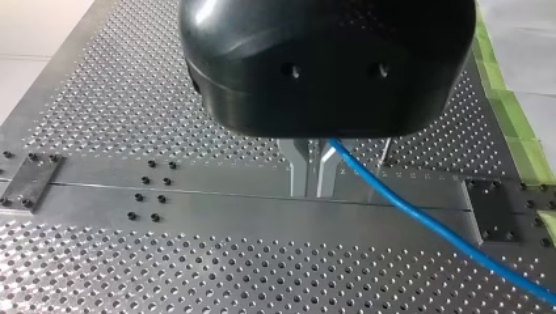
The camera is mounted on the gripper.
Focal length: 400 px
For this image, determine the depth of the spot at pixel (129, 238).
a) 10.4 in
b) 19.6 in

b

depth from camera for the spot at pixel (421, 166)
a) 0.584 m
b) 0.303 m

a

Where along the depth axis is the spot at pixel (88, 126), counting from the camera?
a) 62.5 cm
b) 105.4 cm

a

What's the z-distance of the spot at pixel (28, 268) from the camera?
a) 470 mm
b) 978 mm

a

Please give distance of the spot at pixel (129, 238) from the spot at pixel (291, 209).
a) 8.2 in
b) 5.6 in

a

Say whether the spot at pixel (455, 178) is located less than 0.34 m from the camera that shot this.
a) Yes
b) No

b

